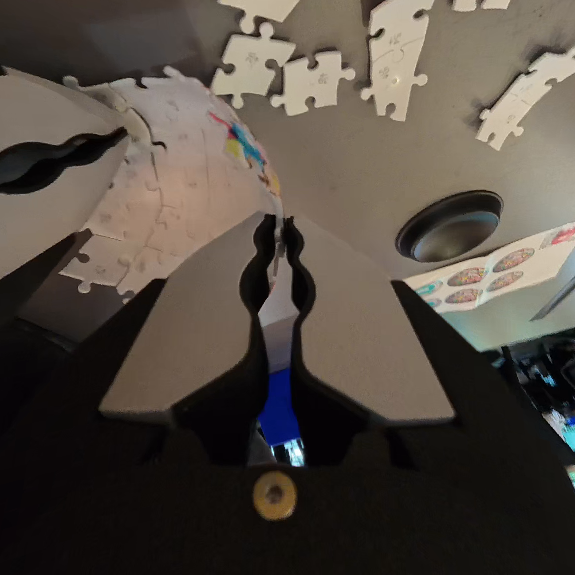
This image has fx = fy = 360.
Q1. How far is the spot at (262, 321) from where the picture was taken?
A1. The camera is 406 millimetres from the spot at (262, 321).

Q2. whats closer to the camera the spot at (353, 31) or the spot at (342, 180)
A2. The spot at (353, 31) is closest.

Q3. Between the spot at (564, 423) and the spot at (235, 322), which is at greater depth?
A3. The spot at (564, 423) is the farther one.

Q4. I need the actual distance from the spot at (235, 322) to the spot at (353, 31), not the on-screen one.
A4. 144 millimetres

